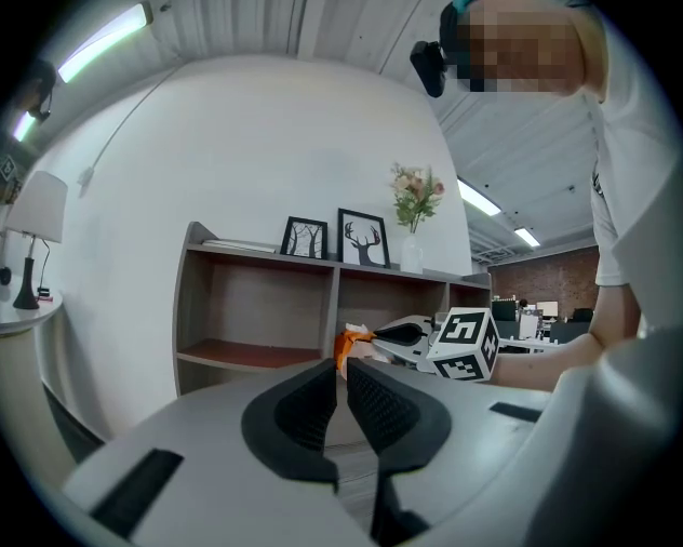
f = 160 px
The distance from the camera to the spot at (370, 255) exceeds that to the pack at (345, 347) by 0.157 m.
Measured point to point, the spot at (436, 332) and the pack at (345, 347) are 0.165 m apart.
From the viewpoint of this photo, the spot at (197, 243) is 0.285 m away.
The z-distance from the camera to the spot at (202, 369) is 0.292 m.
